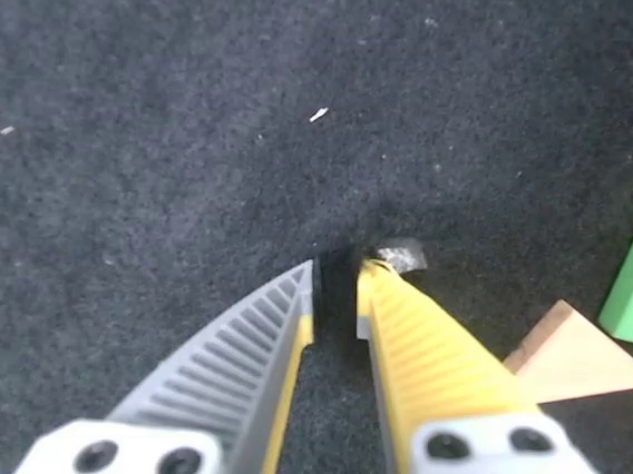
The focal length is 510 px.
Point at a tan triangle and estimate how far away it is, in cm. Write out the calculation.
Pixel: (565, 359)
Edge pixels: (559, 399), (610, 339)
Apparent span = sqrt((610 - 559)^2 + (399 - 339)^2) = 79 px
Real span: about 2.1 cm
Depth = focal length * real span / apparent span = 510 * 2.1 / 79 = 13.6 cm
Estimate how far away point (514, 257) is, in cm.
12.7
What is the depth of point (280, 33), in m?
0.110
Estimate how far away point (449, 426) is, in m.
0.074
